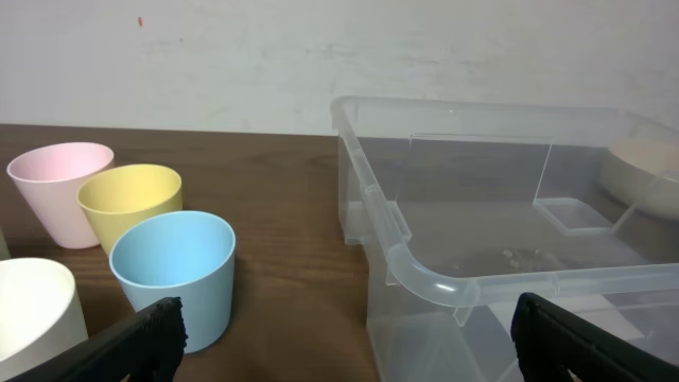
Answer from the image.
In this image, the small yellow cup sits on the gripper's left.
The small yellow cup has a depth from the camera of 12.3 in.
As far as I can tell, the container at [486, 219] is 17.0 in from the camera.
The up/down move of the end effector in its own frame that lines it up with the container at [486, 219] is 5.9 in down.
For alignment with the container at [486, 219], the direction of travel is right.
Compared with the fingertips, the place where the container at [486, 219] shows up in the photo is higher.
